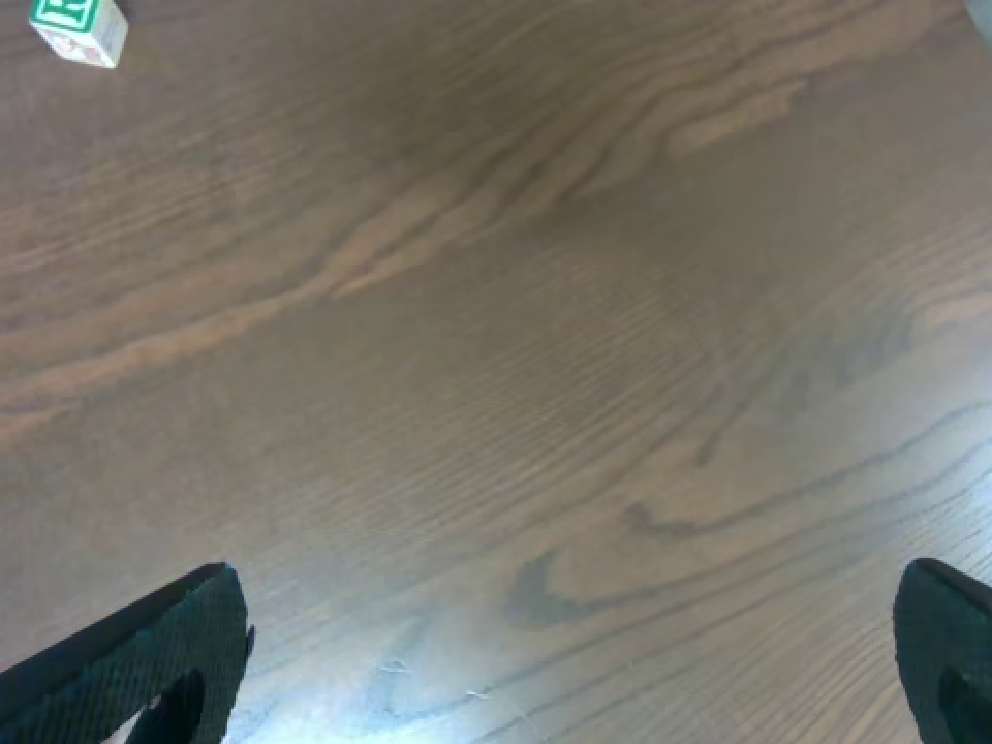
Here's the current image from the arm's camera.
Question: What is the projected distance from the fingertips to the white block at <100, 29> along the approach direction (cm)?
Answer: 32.3 cm

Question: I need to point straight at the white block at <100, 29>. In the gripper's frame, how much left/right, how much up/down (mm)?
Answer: 247 mm to the left, then 89 mm up

